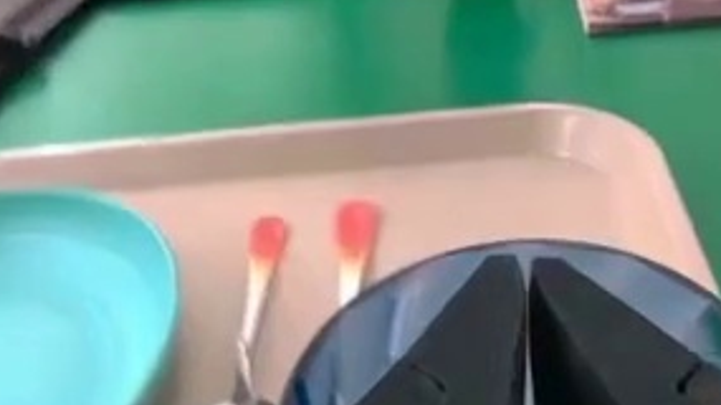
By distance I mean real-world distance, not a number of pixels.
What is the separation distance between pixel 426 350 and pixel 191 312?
0.376 metres

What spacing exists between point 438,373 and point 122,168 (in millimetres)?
515

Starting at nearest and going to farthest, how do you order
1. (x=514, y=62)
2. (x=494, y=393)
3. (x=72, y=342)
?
(x=494, y=393)
(x=72, y=342)
(x=514, y=62)

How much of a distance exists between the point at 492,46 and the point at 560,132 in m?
0.264

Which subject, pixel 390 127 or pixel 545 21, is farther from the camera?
pixel 545 21

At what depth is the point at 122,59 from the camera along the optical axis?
0.843 meters

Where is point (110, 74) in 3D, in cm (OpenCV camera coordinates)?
(-23.6, -12.3, 80.7)

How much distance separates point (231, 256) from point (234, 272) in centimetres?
1.5

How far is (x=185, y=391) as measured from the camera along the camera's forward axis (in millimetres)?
388

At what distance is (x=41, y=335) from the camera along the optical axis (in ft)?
1.392

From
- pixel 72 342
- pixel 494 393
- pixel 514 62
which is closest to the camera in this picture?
pixel 494 393

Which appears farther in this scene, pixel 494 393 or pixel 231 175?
pixel 231 175

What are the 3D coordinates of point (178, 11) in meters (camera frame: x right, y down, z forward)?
(-0.212, -0.226, 0.981)

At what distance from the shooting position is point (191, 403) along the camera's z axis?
1.248ft

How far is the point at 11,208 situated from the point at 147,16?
0.551 metres

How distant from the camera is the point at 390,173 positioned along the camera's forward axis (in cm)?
53.5

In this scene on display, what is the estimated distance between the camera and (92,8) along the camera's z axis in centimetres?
101.5

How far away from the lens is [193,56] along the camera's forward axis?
0.831 m

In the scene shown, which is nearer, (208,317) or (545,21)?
(208,317)

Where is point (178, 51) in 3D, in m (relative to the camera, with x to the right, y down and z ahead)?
(-0.183, -0.155, 0.853)

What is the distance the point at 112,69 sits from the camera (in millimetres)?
822

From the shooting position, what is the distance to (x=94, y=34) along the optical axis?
0.934 m

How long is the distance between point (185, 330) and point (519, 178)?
21.6cm
